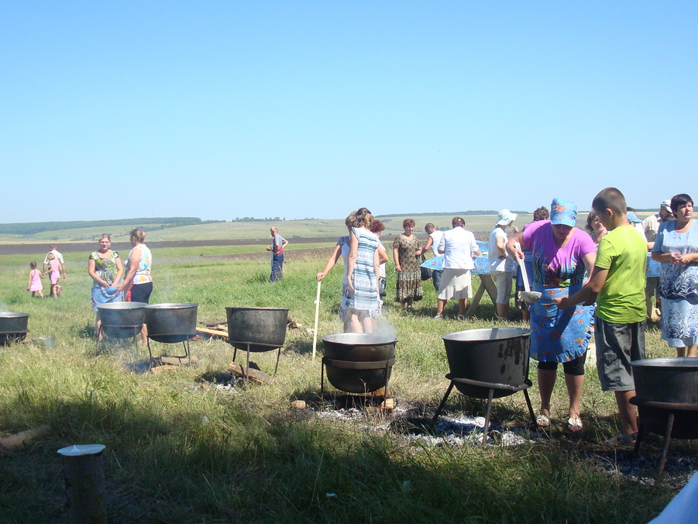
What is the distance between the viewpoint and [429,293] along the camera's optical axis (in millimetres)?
14304

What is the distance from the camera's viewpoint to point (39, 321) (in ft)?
40.1

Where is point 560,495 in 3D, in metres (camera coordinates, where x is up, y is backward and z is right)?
(-1.27, -3.36, 1.15)

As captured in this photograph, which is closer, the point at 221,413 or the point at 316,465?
the point at 316,465

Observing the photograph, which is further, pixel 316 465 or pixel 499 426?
pixel 499 426

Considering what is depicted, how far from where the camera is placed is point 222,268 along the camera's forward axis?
2918 centimetres

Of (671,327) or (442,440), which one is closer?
(442,440)

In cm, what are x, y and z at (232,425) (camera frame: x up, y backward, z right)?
(-130, -496, -93)

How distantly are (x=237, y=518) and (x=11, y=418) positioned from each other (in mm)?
2956

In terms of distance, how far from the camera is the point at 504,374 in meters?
4.60

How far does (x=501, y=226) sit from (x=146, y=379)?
6.09 meters

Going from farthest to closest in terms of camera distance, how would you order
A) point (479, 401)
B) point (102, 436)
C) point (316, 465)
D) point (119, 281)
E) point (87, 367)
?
1. point (119, 281)
2. point (87, 367)
3. point (479, 401)
4. point (102, 436)
5. point (316, 465)

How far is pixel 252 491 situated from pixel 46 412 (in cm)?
257

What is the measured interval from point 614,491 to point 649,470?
0.60 meters

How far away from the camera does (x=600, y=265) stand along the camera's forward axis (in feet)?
14.1

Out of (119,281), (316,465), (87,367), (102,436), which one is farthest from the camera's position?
(119,281)

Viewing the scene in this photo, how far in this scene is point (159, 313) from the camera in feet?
23.5

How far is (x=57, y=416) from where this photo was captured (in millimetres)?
5231

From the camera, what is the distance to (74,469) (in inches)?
131

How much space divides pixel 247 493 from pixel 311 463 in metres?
0.47

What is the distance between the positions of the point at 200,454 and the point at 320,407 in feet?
5.62

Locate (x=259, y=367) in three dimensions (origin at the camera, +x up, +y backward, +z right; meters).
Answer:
(-1.29, -7.60, -1.09)

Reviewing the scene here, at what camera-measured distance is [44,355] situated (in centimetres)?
774
